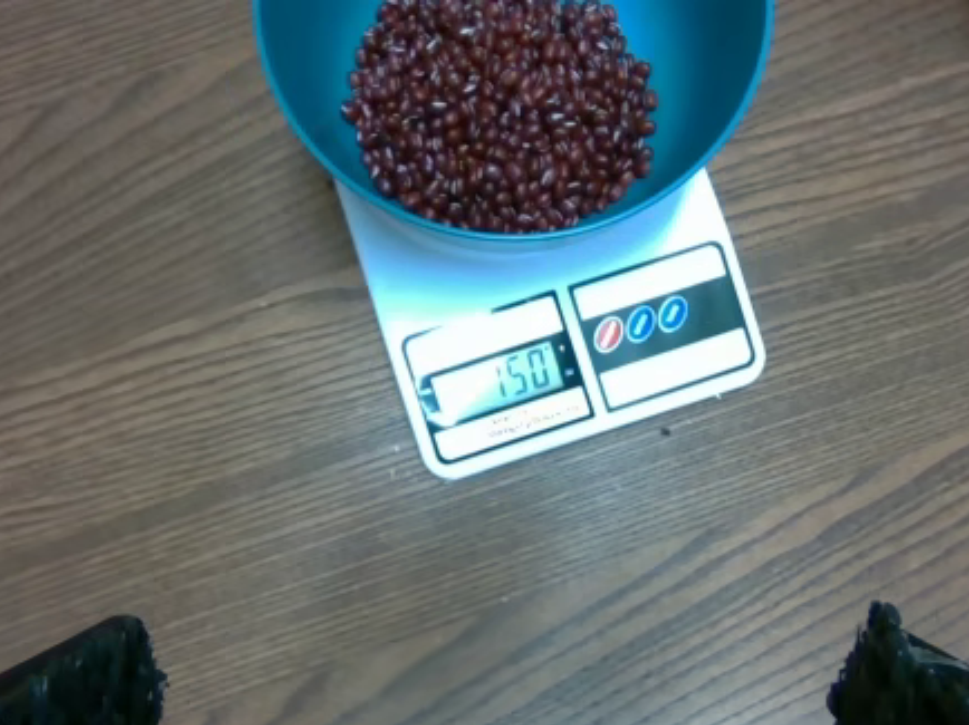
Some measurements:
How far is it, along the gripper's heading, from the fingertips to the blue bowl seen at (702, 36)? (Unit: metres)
Around 0.235 metres to go.
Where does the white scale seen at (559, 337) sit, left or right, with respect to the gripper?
Right, as far as I can tell.
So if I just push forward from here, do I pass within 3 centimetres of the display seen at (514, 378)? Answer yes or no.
No
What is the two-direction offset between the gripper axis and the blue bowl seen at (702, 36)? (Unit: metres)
In the end effector's frame, pointing the fingers straight at the blue bowl seen at (702, 36) calls for a shift of 0.071 metres to the right and 0.077 metres up.
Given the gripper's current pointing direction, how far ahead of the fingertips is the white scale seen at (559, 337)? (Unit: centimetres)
Looks like 21.4 centimetres.
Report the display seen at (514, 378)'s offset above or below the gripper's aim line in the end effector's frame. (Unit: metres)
In the gripper's own frame, the vertical correction needed to align with the display seen at (514, 378) is 0.051 metres down.
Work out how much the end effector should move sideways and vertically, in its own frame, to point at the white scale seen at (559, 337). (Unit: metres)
Move 0.019 metres to the right and 0.036 metres down.
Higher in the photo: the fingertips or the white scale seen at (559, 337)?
The white scale seen at (559, 337) is higher in the photo.
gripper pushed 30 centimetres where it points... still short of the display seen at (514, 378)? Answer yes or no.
No
